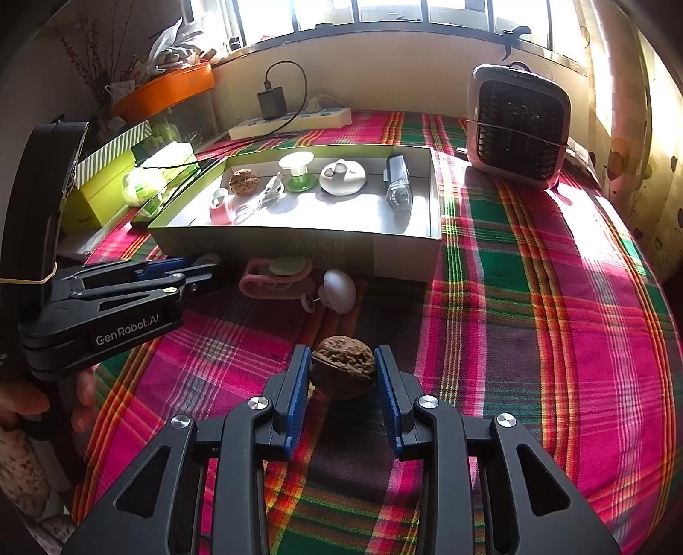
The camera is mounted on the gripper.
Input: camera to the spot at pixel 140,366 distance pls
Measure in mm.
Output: 142 millimeters.
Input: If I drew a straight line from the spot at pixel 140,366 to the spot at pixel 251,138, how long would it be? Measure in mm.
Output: 462 millimeters.
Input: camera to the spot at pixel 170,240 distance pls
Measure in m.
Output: 0.19 meters.
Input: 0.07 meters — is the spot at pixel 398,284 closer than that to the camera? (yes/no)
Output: No.
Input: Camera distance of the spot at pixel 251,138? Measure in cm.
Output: 44 centimeters.
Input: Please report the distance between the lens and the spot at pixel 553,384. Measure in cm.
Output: 10 centimeters.
